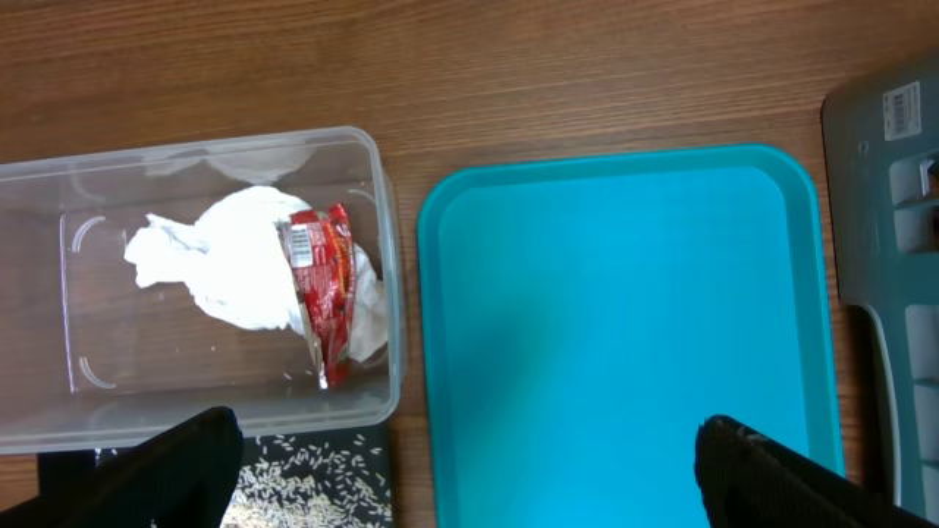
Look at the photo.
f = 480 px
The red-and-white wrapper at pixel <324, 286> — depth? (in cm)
35.7 cm
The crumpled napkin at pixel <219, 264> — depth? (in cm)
36.7 cm
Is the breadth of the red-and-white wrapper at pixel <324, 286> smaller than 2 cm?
no
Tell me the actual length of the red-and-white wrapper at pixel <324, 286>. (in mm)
124 mm
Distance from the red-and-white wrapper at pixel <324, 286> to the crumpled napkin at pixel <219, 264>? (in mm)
87 mm
